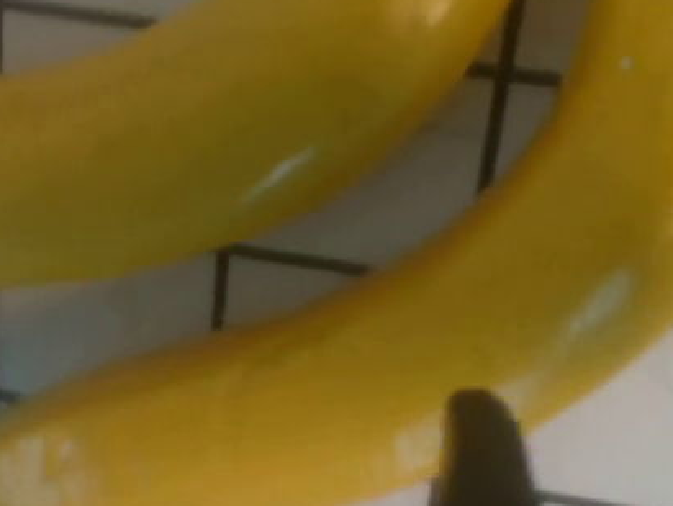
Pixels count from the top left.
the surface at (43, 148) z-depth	6.6 inches
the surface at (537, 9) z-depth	7.5 inches
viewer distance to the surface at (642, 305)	6.4 inches
